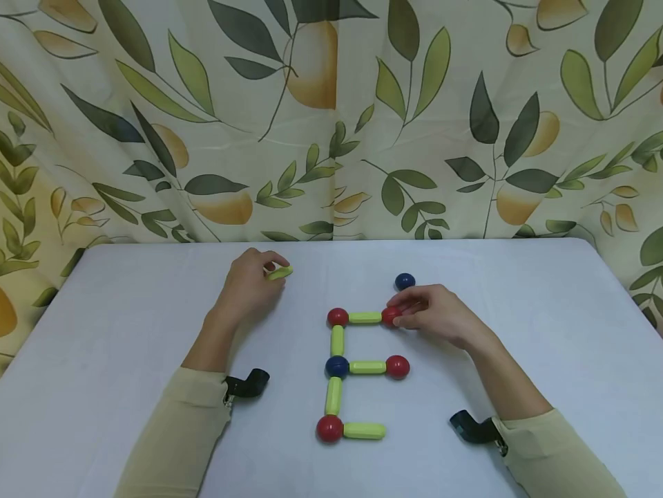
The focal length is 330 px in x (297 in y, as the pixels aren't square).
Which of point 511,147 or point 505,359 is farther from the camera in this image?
point 511,147

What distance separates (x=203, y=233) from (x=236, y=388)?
343 millimetres

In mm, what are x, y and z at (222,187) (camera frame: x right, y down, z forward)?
(-180, -112, 548)

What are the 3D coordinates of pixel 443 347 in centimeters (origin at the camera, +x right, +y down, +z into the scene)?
(16.8, 16.4, 49.4)

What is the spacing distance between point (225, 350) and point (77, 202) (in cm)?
43.4

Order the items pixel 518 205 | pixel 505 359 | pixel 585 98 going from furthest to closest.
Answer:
pixel 518 205 > pixel 585 98 > pixel 505 359

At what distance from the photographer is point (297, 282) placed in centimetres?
59.5

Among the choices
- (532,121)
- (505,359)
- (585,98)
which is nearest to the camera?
(505,359)

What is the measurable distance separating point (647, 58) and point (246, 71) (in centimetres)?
46.8

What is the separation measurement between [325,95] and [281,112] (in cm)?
6.6

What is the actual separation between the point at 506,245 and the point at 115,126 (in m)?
0.696

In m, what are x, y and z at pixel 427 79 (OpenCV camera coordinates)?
(0.124, -0.241, 0.424)

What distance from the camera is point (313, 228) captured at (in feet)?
2.129

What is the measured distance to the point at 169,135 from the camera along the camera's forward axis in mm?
468

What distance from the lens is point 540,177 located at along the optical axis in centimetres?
53.0

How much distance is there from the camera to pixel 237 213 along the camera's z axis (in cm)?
59.9

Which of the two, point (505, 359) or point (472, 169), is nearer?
point (505, 359)

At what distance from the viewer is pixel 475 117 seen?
1.489 feet

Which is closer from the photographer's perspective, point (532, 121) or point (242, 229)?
point (532, 121)

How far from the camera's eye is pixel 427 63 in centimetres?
41.1

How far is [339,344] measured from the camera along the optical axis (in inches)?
19.30

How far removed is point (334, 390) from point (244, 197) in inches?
14.45

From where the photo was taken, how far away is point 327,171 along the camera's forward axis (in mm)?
549
